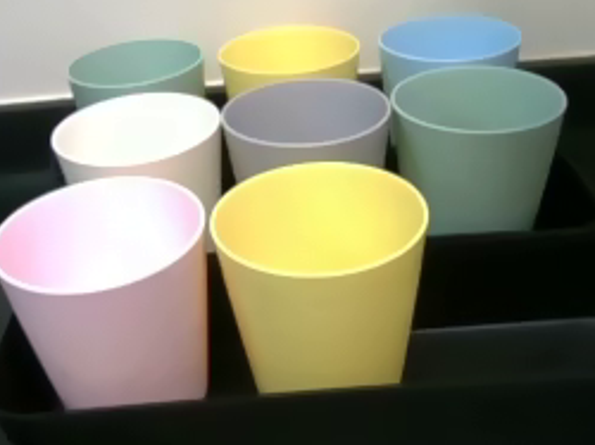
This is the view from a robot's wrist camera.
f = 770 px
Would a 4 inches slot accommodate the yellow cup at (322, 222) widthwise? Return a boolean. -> true
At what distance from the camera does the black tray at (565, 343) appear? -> 12.9 inches
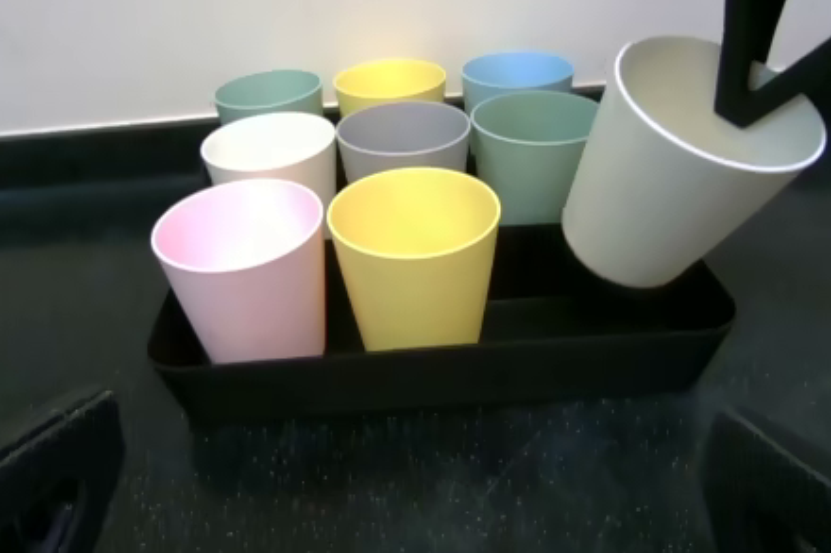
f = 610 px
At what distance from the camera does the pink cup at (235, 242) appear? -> 11.6 inches
